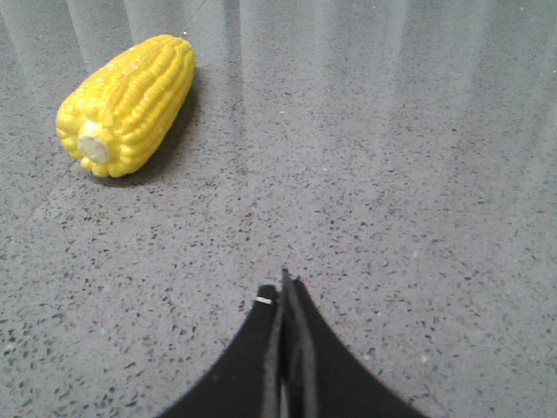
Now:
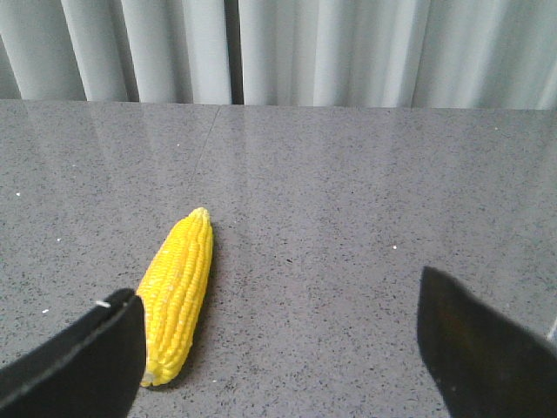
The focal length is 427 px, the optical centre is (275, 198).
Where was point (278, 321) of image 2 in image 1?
[273, 136]
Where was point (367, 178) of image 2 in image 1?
[379, 39]
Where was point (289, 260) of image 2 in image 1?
[287, 93]
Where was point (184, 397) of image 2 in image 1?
[150, 192]
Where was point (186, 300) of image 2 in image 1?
[156, 84]
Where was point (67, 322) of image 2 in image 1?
[10, 133]
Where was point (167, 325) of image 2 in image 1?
[127, 92]
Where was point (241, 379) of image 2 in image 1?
[225, 178]
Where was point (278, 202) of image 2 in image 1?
[275, 54]
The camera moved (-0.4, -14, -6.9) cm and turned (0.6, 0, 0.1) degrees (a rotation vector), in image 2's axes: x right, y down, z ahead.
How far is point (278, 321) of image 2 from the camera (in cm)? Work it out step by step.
In image 1: (273, 136)
Lens distortion: small
With the camera's turn undone = (273, 136) rotated by (-0.6, 0, -0.1) degrees = (273, 141)
Shift in y = 141 - 321 = -180 px
Pixels from centre = 141 - 198 = -57 px
Depth = (focal length × move down - pixels from centre × move ahead) / shift = (427 × (-14) - (-57) × (-6.9)) / (-180) = (-5978 - 393.3) / (-180) = -6371.3 / (-180) = 35.4 cm
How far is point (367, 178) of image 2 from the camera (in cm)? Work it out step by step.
In image 1: (379, 39)
Lens distortion: small
With the camera's turn undone = (379, 39) rotated by (-0.6, 0, -0.1) degrees = (378, 44)
Shift in y = 44 - 178 = -134 px
Pixels from centre = 44 - 198 = -154 px
Depth = (focal length × move down - pixels from centre × move ahead) / shift = (427 × (-14) - (-154) × (-6.9)) / (-134) = (-5978 - 1062.6) / (-134) = -7040.6 / (-134) = 52.5 cm
